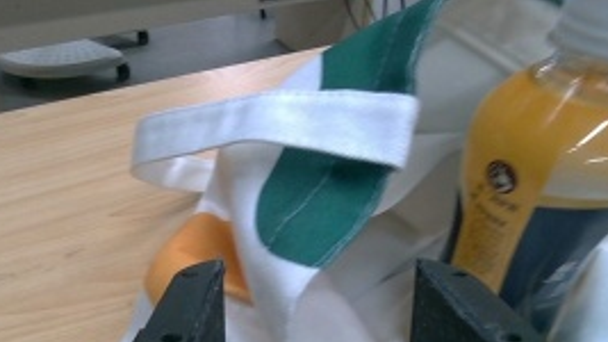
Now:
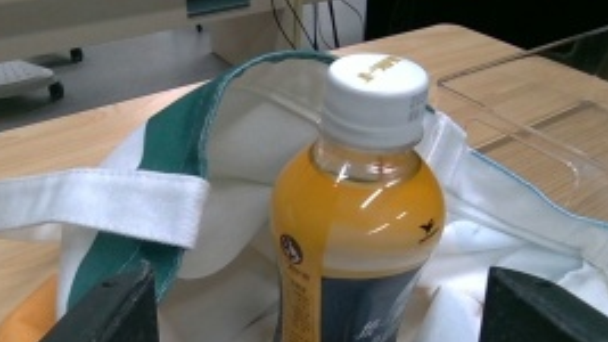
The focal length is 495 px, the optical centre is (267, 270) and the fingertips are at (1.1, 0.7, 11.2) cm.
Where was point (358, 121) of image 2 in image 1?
out of view
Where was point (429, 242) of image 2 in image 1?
out of view
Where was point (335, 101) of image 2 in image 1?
[588, 7]
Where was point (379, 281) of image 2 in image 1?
[597, 213]
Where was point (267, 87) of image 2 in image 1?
[455, 21]
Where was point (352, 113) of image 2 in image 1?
out of view
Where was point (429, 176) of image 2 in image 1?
out of view
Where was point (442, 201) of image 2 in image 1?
out of view
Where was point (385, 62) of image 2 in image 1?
out of view
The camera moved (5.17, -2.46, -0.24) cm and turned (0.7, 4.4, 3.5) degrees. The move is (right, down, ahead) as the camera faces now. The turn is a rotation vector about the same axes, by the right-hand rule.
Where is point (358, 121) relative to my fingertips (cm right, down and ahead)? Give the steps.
Match in image 1: out of view, so can't triangulate
Depth ~ 13.7 cm
Right of the camera = (x - centre x) * depth / focal length = (358 - 267) * 13.7 / 495 = 2.5 cm
Down from the camera = (y - centre y) * depth / focal length = (121 - 270) * 13.7 / 495 = -4.1 cm
Offset = (right, down, depth) - fingertips = (2.5, -4.1, 13.7) - (1.1, 0.7, 11.2) = (1.4, -4.8, 2.5) cm
Would closing now pinch that exact spot? no
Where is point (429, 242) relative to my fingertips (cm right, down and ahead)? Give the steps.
Match in image 1: out of view, so can't triangulate
Depth ~ 15.7 cm
Right of the camera = (x - centre x) * depth / focal length = (429 - 267) * 15.7 / 495 = 5.1 cm
Down from the camera = (y - centre y) * depth / focal length = (242 - 270) * 15.7 / 495 = -0.9 cm
Offset = (right, down, depth) - fingertips = (5.1, -0.9, 15.7) - (1.1, 0.7, 11.2) = (4.0, -1.6, 4.5) cm
Would closing now pinch that exact spot? no
